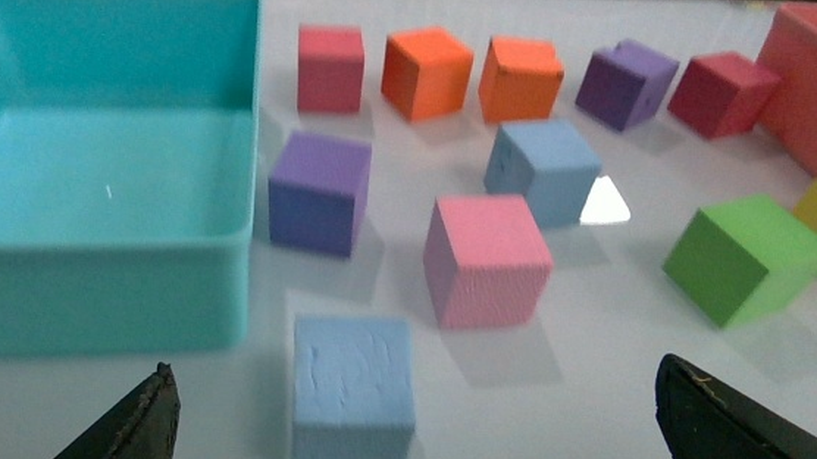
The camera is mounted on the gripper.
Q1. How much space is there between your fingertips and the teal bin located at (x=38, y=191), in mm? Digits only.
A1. 424

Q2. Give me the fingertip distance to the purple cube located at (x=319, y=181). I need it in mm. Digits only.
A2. 283

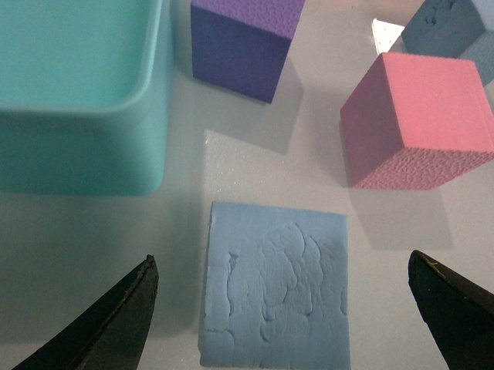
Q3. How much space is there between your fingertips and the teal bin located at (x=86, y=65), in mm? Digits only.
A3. 199

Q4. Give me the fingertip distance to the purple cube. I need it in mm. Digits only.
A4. 131

